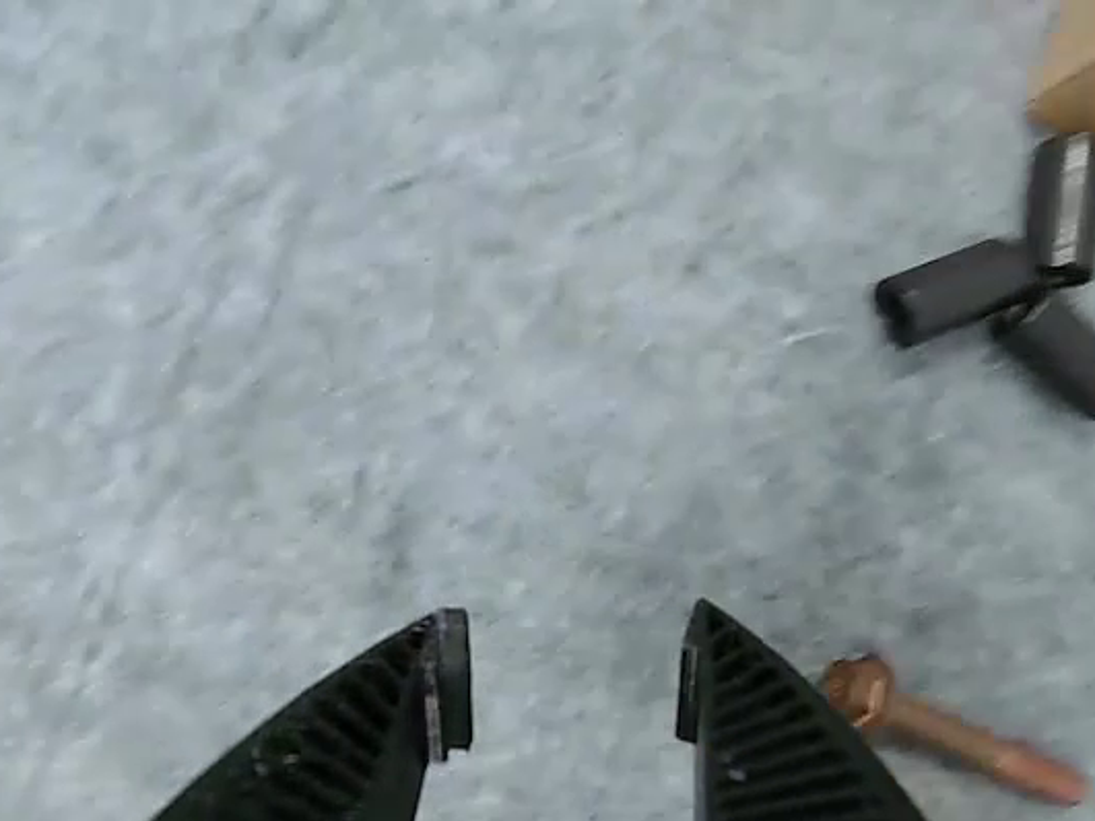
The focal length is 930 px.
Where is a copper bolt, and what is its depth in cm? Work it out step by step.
Pixel: (858, 690)
Endpoints: (827, 668), (1065, 804)
Size in the image = √((1065 - 827)² + (804 - 668)²) = 274 px
Actual size ≈ 6.8 cm
Distance from the camera = focal length · actual size / size in the image = 930 · 6.8 / 274 = 23.1 cm
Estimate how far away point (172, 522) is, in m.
0.214
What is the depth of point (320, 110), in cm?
22.2
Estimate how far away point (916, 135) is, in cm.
24.2
